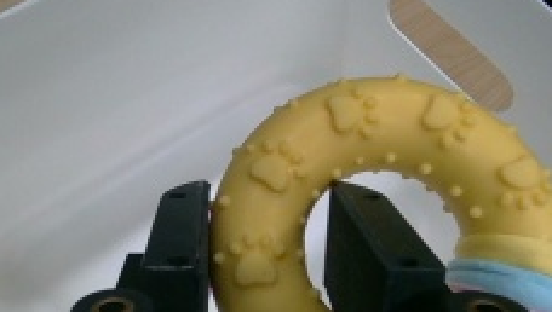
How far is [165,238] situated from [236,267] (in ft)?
0.038

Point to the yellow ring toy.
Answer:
[257, 260]

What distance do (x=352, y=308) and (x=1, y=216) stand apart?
22.9cm

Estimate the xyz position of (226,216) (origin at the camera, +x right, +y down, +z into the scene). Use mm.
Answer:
(-8, 10, 83)

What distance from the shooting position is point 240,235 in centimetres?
8.1

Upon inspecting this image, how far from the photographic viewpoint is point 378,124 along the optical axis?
88 mm

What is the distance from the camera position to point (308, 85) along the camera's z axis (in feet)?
1.195

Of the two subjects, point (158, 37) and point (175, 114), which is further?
point (175, 114)

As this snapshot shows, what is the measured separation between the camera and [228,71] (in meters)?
0.321

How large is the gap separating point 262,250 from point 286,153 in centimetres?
1.6

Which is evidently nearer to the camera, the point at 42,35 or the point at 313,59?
the point at 42,35

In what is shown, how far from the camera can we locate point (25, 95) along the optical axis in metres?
0.211

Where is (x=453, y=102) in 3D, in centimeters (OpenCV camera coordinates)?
(2.9, -0.8, 9.0)

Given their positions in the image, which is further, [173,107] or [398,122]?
[173,107]

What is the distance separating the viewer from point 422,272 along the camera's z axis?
0.072 metres

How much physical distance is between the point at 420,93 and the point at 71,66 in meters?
0.173

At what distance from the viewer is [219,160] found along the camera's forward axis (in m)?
0.328

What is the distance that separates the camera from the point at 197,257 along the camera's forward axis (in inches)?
2.88
